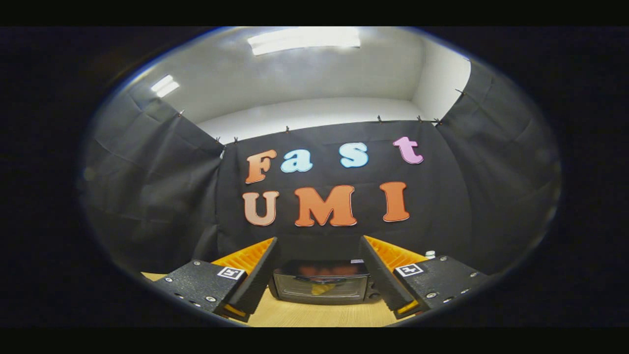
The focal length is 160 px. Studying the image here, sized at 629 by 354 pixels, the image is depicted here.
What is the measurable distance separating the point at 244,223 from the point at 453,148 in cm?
174.5

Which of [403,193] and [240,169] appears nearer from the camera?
[403,193]

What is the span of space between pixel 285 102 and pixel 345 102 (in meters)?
0.956

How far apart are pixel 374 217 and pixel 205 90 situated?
2.957 m

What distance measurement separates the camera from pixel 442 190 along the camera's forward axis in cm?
84.9

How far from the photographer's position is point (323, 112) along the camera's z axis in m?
2.079

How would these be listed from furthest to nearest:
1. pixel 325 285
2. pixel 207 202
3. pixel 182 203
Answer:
pixel 207 202 → pixel 182 203 → pixel 325 285

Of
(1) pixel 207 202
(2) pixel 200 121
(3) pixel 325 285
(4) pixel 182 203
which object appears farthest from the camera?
(2) pixel 200 121

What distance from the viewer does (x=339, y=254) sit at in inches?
34.61

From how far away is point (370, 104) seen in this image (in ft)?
6.919

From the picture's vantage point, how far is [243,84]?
1767 mm

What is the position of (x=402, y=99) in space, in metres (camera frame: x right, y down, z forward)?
(1.507, -1.728, 2.223)

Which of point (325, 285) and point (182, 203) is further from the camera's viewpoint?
point (182, 203)

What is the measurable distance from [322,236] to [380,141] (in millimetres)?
847

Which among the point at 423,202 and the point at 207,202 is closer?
the point at 423,202

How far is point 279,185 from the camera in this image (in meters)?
1.113

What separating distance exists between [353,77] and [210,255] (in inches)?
117.68

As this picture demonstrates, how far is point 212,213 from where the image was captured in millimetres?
1095

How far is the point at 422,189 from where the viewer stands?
894mm

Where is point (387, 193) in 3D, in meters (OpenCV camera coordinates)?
(0.427, 0.074, 0.934)

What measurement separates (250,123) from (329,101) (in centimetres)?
127.2

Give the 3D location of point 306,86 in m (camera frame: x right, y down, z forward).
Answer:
(-0.186, -1.669, 2.007)

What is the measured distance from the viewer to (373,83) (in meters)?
1.951
